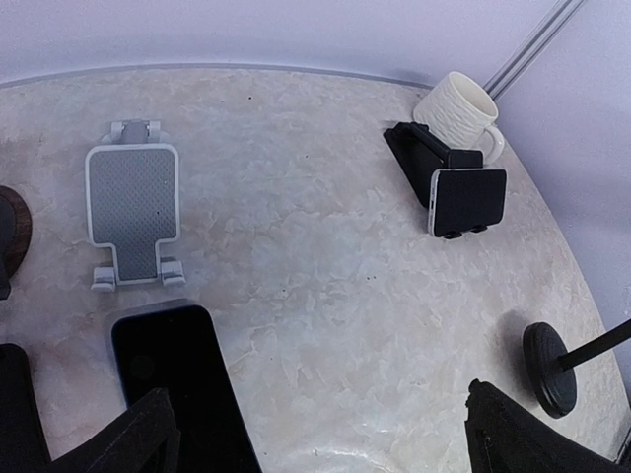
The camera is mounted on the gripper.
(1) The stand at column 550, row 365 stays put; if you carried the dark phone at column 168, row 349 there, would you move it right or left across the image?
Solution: right
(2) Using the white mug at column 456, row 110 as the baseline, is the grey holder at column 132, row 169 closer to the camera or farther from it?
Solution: closer
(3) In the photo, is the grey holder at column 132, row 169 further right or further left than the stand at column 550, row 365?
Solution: left
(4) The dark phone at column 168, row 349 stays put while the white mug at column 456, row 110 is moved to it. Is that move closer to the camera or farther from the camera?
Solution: closer
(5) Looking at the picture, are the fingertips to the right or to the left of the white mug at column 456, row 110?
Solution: left
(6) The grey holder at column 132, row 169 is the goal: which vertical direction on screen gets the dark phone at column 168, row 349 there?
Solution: up
